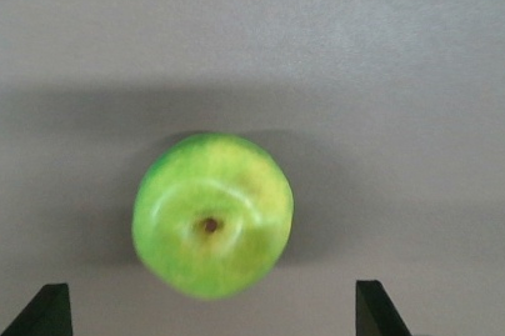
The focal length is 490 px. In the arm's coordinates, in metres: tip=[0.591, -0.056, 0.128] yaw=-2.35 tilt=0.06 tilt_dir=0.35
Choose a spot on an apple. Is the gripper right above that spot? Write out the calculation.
Apple: pixel (213, 204)
Spot straight below the gripper: (227, 231)
Gap right in the picture ≈ -0.006 m
Gap up in the picture ≈ 0.013 m
Picture right, in the arm's axes = (cos(yaw), sin(yaw)) = (cos(-2.35), sin(-2.35)) = (-0.703, -0.711)
Picture up, in the arm's axes = (-sin(yaw), cos(yaw)) = (0.711, -0.703)
Move = gap right × picture right + gap up × picture up = -0.006 × (-0.703, -0.711) + 0.013 × (0.711, -0.703) = (0.013, -0.005) m
New position = tip + move = (0.591, -0.056) + (0.013, -0.005) = (0.604, -0.061) m
Distance to move = √(0.013² + (-0.005)²) = 0.014 m
Lined up (within 0.02 m)? 0.014 < 0.02, so yes
